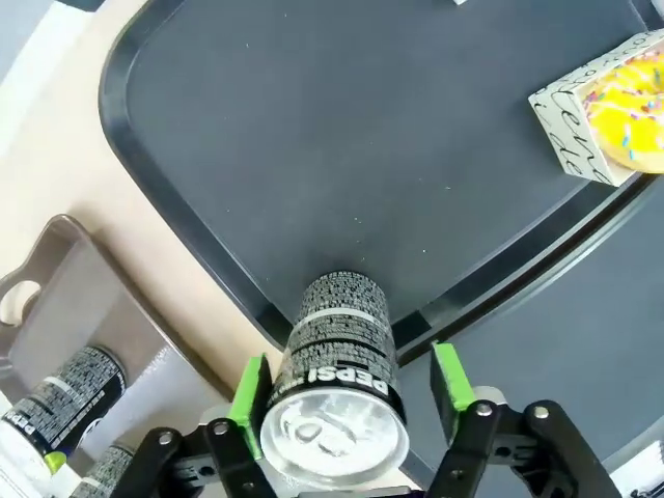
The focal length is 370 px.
Relative to the camera, the upright Pepsi can at pixel (x=334, y=342) sits at a depth of 12.5 centimeters.
Relative to the camera, the spot at (x=636, y=257) sits at a depth of 20.4 centimeters.
Relative to the camera, the spot at (x=366, y=55) sits at a depth of 17.9 centimeters.
Relative to the camera, the spot at (x=460, y=182) sits at a depth of 19.9 centimeters.
Relative to the camera, the spot at (x=95, y=448) sits at a depth of 31.0 centimeters.
Relative to the camera, the spot at (x=481, y=157) sits at a depth of 19.3 centimeters.
